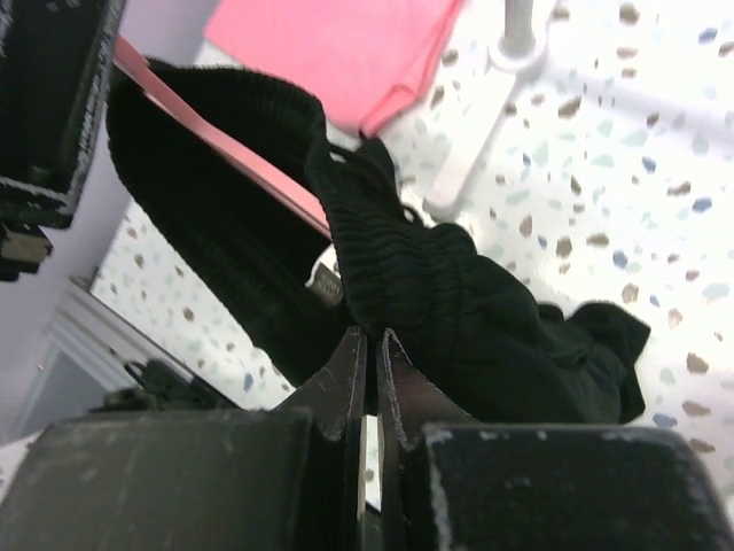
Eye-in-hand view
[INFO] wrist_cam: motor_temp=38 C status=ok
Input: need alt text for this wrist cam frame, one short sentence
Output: A dark garment lies open on a speckled surface, with black gripper fingers in the foreground.
Input: If I'm looking through this camera, how far away is the ribbed waistband at pixel x=390, y=260? No need to be exact.
Output: 6 inches.
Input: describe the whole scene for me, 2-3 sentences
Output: A black piece of clothing with a ribbed edge is spread on a white surface with multicoloured flecks, and a pink strip reaches into its opening. Folded pink fabric and a white stand-like part are near the top. Dark gripper parts fill the bottom and the upper left corner.
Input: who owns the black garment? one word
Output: Unknown
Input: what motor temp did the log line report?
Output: It reported 38 C.
